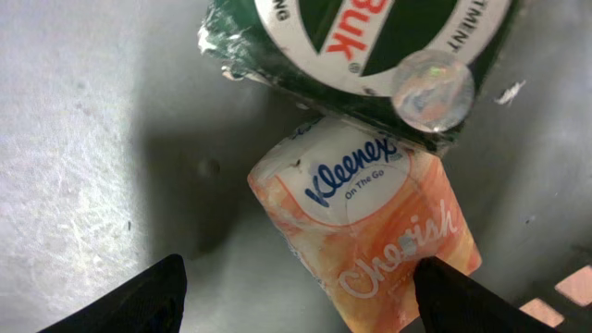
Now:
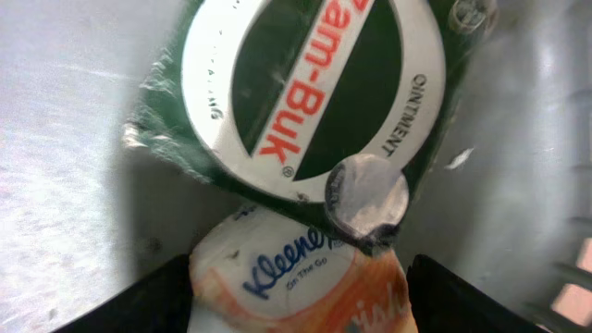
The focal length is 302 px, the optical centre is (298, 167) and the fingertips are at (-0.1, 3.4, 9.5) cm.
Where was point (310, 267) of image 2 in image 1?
[367, 179]
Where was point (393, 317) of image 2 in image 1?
[446, 235]
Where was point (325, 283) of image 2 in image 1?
[381, 194]
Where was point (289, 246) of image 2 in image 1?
[348, 157]
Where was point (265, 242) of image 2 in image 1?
[324, 153]
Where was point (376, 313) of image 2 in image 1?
[430, 228]
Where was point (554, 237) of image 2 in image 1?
out of view
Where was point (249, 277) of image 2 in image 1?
[310, 184]
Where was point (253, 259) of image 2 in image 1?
[314, 168]
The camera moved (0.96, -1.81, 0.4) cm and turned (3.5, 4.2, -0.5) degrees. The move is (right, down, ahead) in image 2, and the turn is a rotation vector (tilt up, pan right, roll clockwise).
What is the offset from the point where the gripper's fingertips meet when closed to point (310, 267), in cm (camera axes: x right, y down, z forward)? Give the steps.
In image 1: (367, 179)
Lens distortion: small
Without the rotation = (367, 179) rotated by (-3.5, -4.2, 0.5) degrees = (344, 198)
Disparity in y = 198 - 267 = -69 px
Pixels from centre = 198 - 167 = 31 px
Depth = (focal length × move down - pixels from centre × move ahead) / disparity = (302 × (-1.81) - 31 × 0.4) / (-69) = (-546.62 - 12.4) / (-69) = -559.02 / (-69) = 8.1 cm
Right of the camera = (x - centre x) × depth / focal length = (310 - 298) × 8.1 / 302 = 0.3 cm
Down from the camera = (y - centre y) × depth / focal length = (267 - 167) × 8.1 / 302 = 2.7 cm
From the fingertips = (right, down, depth) - fingertips = (0.3, 2.7, 8.1) - (-0.1, 3.4, 9.5) = (0.4, -0.7, -1.4) cm
Between the fingers? maybe
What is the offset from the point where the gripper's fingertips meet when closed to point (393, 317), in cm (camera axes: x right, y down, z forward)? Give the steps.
In image 1: (446, 235)
Lens distortion: small
Without the rotation = (446, 235) rotated by (-3.5, -4.2, 0.5) degrees = (421, 253)
Disparity in y = 253 - 317 = -64 px
Pixels from centre = 253 - 167 = 86 px
Depth = (focal length × move down - pixels from centre × move ahead) / disparity = (302 × (-1.81) - 86 × 0.4) / (-64) = (-546.62 - 34.4) / (-64) = -581.02 / (-64) = 9.1 cm
Right of the camera = (x - centre x) × depth / focal length = (393 - 298) × 9.1 / 302 = 2.9 cm
Down from the camera = (y - centre y) × depth / focal length = (317 - 167) × 9.1 / 302 = 4.5 cm
From the fingertips = (right, down, depth) - fingertips = (2.9, 4.5, 9.1) - (-0.1, 3.4, 9.5) = (3.0, 1.1, -0.4) cm
Between the fingers? maybe
